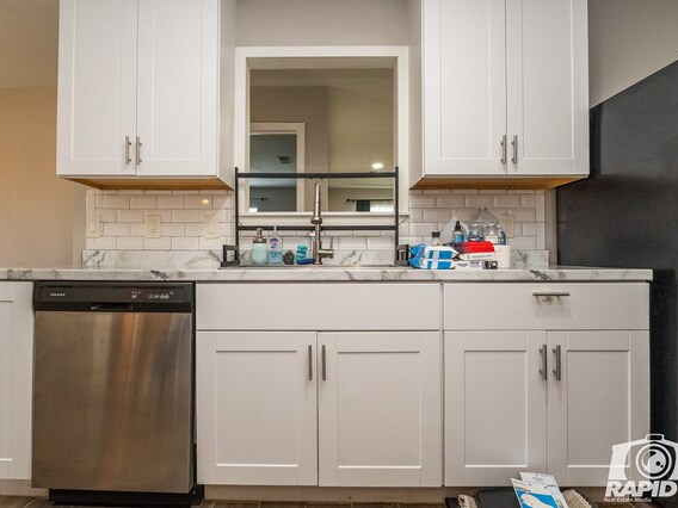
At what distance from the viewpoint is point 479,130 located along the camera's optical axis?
1.91 meters

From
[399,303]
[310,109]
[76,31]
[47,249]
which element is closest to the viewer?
[399,303]

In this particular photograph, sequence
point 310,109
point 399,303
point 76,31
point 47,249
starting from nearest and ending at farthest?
1. point 399,303
2. point 76,31
3. point 310,109
4. point 47,249

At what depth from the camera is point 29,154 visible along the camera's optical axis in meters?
3.60

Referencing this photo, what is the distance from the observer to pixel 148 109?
6.05 feet

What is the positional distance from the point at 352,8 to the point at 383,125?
66 cm

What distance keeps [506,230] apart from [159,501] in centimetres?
205

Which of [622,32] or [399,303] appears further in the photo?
[622,32]

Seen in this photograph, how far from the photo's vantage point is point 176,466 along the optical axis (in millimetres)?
1480

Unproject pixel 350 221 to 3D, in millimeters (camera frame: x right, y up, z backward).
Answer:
(59, 180, -2215)

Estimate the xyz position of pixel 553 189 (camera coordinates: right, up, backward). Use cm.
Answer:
(115, 35, -223)

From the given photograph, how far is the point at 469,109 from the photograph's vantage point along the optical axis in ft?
6.25

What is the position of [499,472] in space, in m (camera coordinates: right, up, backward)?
(0.60, -0.82, -1.54)

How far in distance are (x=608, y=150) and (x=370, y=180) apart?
1.09 meters

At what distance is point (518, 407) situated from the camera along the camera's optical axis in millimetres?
1541

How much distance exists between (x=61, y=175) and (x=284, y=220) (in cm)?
108

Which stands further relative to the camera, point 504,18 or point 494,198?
point 494,198

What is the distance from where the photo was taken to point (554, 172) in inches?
75.8

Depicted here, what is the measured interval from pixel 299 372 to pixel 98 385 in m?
0.75

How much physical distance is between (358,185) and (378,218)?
0.72ft

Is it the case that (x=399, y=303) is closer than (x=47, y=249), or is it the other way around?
(x=399, y=303)

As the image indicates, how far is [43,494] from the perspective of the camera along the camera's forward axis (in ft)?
5.22

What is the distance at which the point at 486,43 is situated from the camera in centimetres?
190
